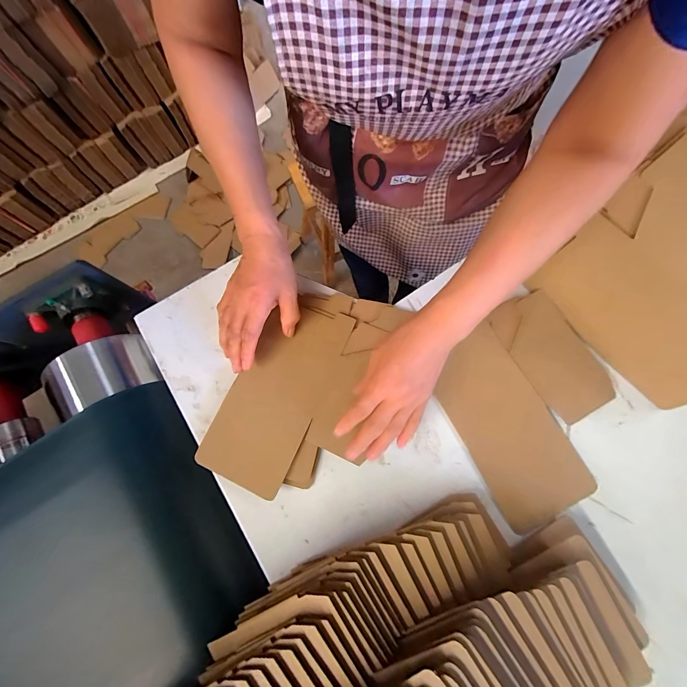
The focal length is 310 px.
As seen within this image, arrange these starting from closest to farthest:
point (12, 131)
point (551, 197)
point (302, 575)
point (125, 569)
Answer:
point (551, 197)
point (302, 575)
point (125, 569)
point (12, 131)

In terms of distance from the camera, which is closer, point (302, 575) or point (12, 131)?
point (302, 575)

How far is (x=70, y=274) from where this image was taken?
18.78 inches

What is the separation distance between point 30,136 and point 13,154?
0.324 ft

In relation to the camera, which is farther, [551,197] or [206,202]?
[206,202]

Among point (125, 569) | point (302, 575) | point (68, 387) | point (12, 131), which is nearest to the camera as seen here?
point (302, 575)

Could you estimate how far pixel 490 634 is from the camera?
0.866 ft

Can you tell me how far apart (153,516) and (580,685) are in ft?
1.554

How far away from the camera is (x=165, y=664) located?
333 millimetres

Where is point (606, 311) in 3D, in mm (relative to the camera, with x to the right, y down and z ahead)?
(320, -40, 374)

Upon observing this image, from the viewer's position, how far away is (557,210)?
0.879 feet

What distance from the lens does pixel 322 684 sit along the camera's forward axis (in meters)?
0.261

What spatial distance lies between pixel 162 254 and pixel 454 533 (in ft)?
5.208

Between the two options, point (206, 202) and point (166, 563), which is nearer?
point (166, 563)

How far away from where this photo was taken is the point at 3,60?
1038 millimetres

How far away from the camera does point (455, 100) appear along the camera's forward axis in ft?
0.794

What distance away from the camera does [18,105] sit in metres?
1.135

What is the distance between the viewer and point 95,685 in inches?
12.50

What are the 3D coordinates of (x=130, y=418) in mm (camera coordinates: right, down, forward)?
(-286, 101, 412)

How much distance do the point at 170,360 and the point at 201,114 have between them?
0.970 feet

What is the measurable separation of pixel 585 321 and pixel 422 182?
1.033 feet

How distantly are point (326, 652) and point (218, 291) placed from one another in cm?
42.5

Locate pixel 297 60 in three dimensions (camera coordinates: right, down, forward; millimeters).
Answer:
(-33, -205, 222)
